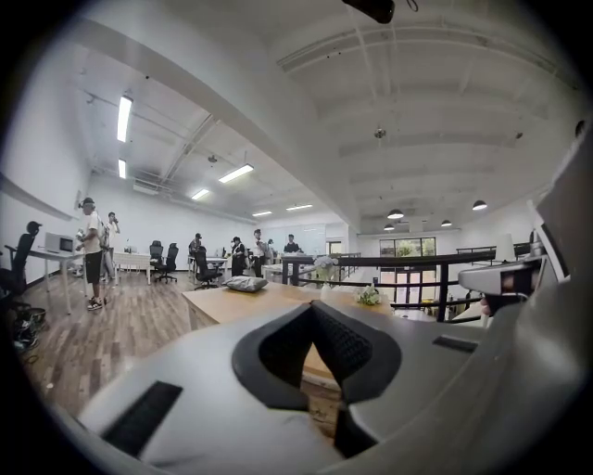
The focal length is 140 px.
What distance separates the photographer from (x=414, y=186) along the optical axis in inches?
158.15

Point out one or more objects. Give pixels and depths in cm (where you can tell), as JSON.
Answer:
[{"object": "table", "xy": [224, 303], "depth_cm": 67.7}, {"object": "vase", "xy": [321, 286]}]

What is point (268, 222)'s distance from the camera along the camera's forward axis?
19.998ft

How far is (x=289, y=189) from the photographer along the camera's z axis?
5.237 m

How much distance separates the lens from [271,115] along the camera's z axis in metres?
1.080

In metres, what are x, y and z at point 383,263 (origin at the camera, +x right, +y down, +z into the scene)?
(0.640, 0.226, 1.029)

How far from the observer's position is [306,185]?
2.090 meters

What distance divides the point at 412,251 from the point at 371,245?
2.020 meters

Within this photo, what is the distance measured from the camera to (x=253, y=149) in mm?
2966

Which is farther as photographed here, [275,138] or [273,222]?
[273,222]

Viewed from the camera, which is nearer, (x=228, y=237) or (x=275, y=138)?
(x=275, y=138)

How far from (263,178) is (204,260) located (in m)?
3.086

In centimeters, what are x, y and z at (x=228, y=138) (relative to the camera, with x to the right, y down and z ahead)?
(-166.2, -212.7, 249.9)

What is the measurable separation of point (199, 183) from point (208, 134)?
2.710m

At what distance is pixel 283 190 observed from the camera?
17.369ft

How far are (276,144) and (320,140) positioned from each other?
1.295 meters

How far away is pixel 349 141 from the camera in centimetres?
271.6

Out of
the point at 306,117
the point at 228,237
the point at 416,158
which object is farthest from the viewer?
the point at 228,237
